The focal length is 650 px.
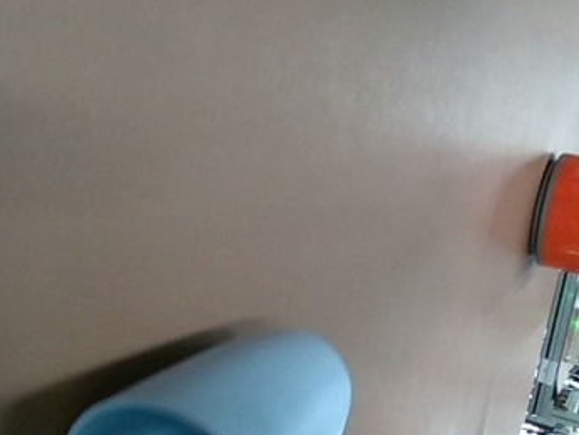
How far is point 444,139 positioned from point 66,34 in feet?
1.197

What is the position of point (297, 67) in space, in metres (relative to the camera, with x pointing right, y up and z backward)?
(0.004, 0.068, -0.308)

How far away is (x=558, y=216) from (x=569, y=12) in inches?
11.16

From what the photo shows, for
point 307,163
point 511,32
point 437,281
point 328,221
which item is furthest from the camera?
point 511,32

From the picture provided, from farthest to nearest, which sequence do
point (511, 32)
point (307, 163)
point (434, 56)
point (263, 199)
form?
point (511, 32)
point (434, 56)
point (307, 163)
point (263, 199)

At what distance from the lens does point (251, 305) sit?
31.0 centimetres

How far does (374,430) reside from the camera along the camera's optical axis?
499 mm

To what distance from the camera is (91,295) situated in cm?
22.2

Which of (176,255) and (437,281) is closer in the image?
(176,255)

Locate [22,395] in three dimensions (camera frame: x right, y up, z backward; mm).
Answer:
(-81, -55, -205)

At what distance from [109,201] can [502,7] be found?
477 mm

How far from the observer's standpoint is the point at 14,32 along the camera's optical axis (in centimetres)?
18.5

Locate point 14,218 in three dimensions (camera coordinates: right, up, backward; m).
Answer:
(-0.076, -0.001, -0.193)

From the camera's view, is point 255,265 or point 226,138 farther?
point 255,265

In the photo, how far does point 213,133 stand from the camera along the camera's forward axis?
0.264 metres

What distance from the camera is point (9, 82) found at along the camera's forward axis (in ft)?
0.610

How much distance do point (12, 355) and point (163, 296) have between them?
65mm

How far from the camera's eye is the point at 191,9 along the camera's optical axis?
0.241 m

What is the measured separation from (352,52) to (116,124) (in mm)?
168

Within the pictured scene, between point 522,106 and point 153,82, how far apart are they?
0.597 meters

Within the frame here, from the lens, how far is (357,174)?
385 mm

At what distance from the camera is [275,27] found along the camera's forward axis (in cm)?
28.8

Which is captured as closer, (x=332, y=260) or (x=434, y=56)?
(x=332, y=260)
